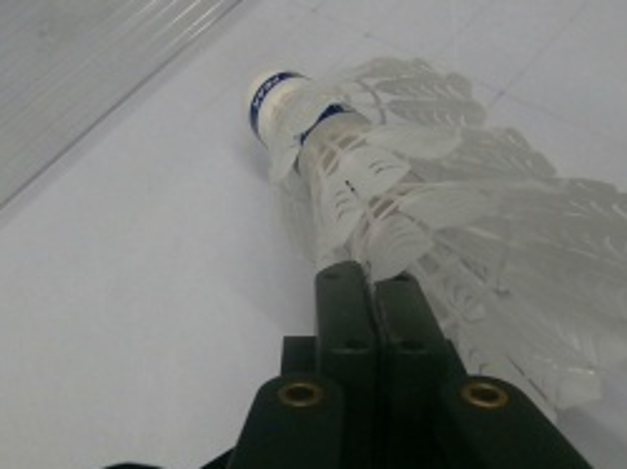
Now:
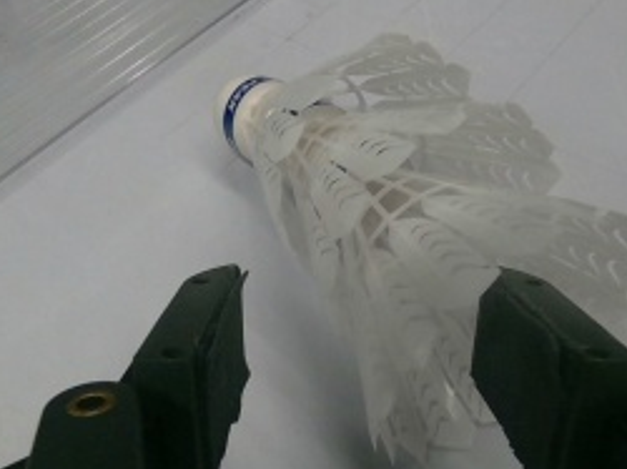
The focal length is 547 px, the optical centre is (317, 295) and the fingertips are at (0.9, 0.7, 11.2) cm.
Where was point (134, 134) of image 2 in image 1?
[170, 112]
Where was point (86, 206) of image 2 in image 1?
[129, 183]
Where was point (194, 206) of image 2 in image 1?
[222, 184]
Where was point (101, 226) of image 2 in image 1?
[142, 202]
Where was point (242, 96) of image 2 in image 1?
[265, 94]
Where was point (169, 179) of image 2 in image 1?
[200, 156]
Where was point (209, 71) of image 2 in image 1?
[238, 47]
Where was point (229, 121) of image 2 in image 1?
[254, 116]
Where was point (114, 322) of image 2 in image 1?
[154, 290]
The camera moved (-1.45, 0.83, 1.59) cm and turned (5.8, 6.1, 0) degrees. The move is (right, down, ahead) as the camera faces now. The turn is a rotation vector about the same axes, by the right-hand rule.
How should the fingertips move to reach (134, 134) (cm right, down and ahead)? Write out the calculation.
Same point in image 1: (170, 112)
Lens distortion: small
With the camera's turn undone = (170, 112) rotated by (-5.8, -6.1, 0) degrees = (111, 167)
Disparity in y = 167 − 134 = 33 px
Pixels from centre = 167 − 295 = -128 px
Depth = (focal length × move down − pixels from centre × move ahead) ÷ disparity = (547 × 0.83 − (-128) × 1.59) ÷ 33 = (454.01 − (-203.52)) ÷ 33 = 657.53 ÷ 33 = 19.9 cm
Right of the camera = (x − centre x) × depth ÷ focal length = (134 − 317) × 19.9 ÷ 547 = -6.7 cm
Down from the camera = (y − centre y) × depth ÷ focal length = (134 − 295) × 19.9 ÷ 547 = -5.9 cm
From the fingertips = (right, down, depth) − fingertips = (-6.7, -5.9, 19.9) − (0.9, 0.7, 11.2) = (-7.6, -6.6, 8.7) cm
Is that point where the fingertips would close? no
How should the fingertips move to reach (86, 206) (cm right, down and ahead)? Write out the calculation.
Same point in image 1: (129, 183)
Lens distortion: small
With the camera's turn undone = (129, 183) rotated by (-5.8, -6.1, 0) degrees = (65, 236)
Disparity in y = 236 − 206 = 30 px
Pixels from centre = 236 − 295 = -59 px
Depth = (focal length × move down − pixels from centre × move ahead) ÷ disparity = (547 × 0.83 − (-59) × 1.59) ÷ 30 = (454.01 − (-93.81)) ÷ 30 = 547.82 ÷ 30 = 18.3 cm
Right of the camera = (x − centre x) × depth ÷ focal length = (86 − 317) × 18.3 ÷ 547 = -7.7 cm
Down from the camera = (y − centre y) × depth ÷ focal length = (206 − 295) × 18.3 ÷ 547 = -3.0 cm
From the fingertips = (right, down, depth) − fingertips = (-7.7, -3.0, 18.3) − (0.9, 0.7, 11.2) = (-8.6, -3.7, 7.1) cm
Is that point where the fingertips would close? no
